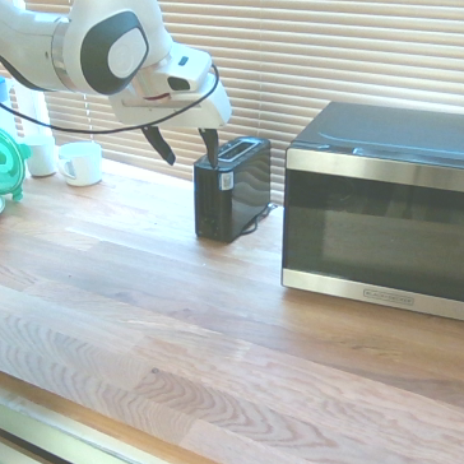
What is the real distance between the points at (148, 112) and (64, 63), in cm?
20.2
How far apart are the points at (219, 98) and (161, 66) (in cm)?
9.2
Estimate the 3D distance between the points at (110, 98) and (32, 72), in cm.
16.6
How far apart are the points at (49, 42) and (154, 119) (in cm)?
21.8
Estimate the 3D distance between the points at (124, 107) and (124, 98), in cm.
1.7
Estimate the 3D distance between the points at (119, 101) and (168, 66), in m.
0.132
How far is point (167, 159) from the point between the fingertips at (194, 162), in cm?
4.7
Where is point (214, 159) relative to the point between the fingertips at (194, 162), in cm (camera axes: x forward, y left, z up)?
-3.8, -3.9, -0.3
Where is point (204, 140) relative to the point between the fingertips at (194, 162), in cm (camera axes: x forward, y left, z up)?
-6.9, -2.5, 2.2
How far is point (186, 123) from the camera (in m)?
0.777
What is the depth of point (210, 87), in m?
0.715
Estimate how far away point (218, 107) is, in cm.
72.8
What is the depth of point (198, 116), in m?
0.758
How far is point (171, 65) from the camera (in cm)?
69.5
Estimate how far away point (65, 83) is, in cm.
61.8
